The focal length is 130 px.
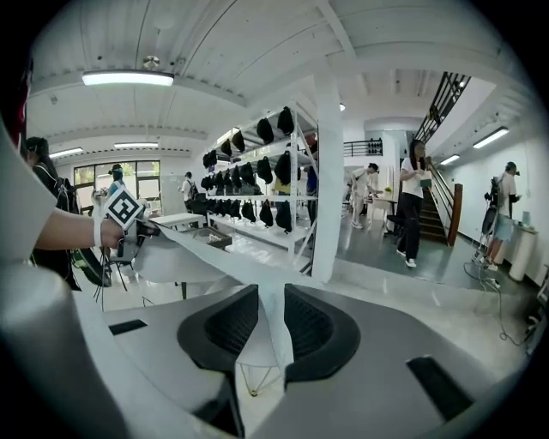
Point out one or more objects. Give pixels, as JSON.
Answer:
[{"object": "tablecloth", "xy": [218, 256]}]

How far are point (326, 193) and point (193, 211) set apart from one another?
99.07 inches

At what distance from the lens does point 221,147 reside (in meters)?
1.554

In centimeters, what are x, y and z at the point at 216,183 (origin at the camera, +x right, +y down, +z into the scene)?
(-82.4, -54.1, 176.7)

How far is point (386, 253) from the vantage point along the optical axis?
1.495 meters

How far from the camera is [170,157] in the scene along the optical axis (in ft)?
12.053

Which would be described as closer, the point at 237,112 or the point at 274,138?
the point at 274,138

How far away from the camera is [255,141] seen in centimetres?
174.9

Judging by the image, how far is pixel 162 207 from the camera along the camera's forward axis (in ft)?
12.083

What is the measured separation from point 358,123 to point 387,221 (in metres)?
5.404

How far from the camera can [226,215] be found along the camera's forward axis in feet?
6.372

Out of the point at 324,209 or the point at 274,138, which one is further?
the point at 274,138

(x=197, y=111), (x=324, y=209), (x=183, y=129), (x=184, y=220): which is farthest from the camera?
(x=183, y=129)

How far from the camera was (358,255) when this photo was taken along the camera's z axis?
156.4cm

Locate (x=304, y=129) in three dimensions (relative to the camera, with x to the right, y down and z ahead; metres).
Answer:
(0.381, -1.097, 1.352)

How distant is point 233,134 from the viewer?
1436 mm

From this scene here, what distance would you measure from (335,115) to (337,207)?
1019 millimetres

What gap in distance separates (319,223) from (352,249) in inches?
34.15
